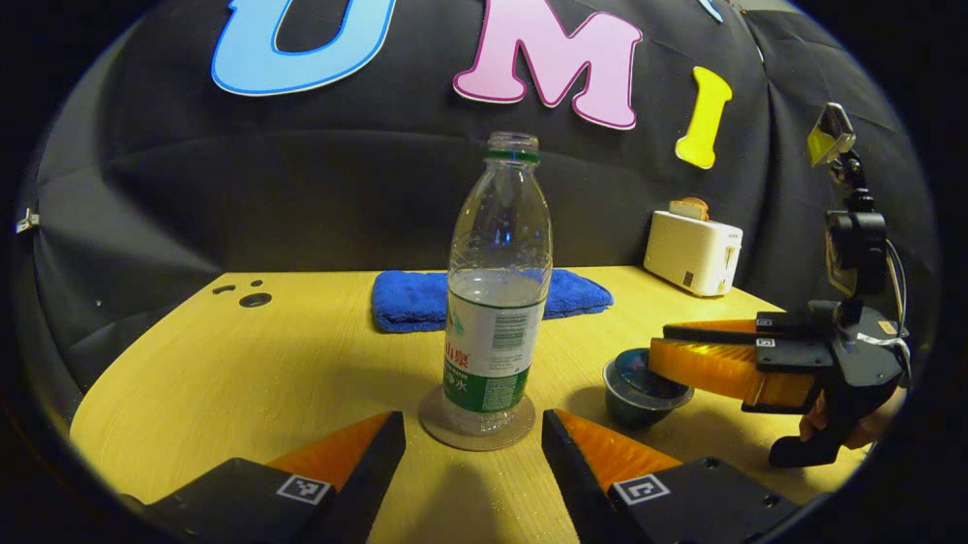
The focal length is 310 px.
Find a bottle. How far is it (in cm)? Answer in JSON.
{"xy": [497, 292], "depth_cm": 15.6}
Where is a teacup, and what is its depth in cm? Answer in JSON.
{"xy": [642, 392], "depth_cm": 18.1}
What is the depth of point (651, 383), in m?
0.184
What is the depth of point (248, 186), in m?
0.368
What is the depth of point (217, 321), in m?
0.315
